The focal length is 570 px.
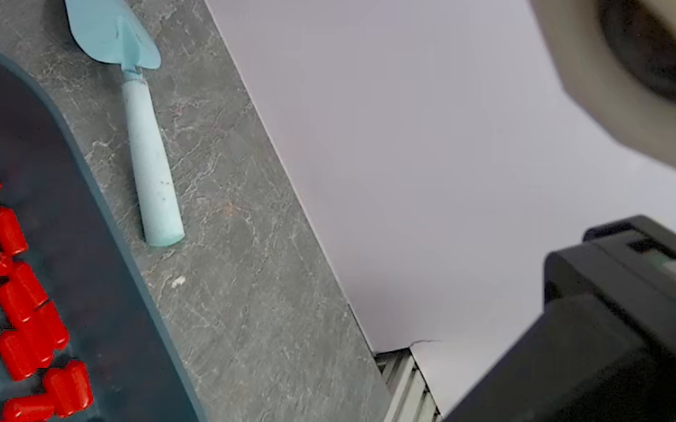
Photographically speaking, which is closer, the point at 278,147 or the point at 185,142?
the point at 185,142

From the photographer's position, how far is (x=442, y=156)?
534mm

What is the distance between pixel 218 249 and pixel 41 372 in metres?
0.169

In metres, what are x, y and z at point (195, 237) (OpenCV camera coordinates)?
(-0.106, 0.019, 0.409)

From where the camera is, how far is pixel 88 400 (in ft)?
0.935

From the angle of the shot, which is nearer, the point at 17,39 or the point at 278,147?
the point at 17,39

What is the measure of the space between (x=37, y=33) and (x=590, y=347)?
0.352 metres

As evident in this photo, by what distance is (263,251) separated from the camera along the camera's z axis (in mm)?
475

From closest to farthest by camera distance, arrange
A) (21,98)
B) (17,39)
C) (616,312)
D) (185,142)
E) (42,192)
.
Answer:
(616,312) < (21,98) < (42,192) < (17,39) < (185,142)

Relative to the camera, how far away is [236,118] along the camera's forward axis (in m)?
0.496

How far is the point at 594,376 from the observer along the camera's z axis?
3.89 inches

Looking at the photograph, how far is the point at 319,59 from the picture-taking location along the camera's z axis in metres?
0.519

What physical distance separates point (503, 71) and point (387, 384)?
0.313m

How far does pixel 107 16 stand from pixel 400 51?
247 millimetres

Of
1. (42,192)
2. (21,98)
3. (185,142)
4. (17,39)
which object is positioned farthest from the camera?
(185,142)

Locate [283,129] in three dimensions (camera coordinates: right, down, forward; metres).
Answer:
(-0.055, -0.072, 0.549)

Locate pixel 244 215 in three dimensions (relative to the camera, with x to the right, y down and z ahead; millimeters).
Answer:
(-79, 4, 466)

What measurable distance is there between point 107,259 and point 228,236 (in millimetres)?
172

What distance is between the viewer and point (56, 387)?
27.2 cm

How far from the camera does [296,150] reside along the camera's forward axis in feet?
1.822

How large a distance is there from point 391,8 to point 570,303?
1.373 ft

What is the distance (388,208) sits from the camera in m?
0.563
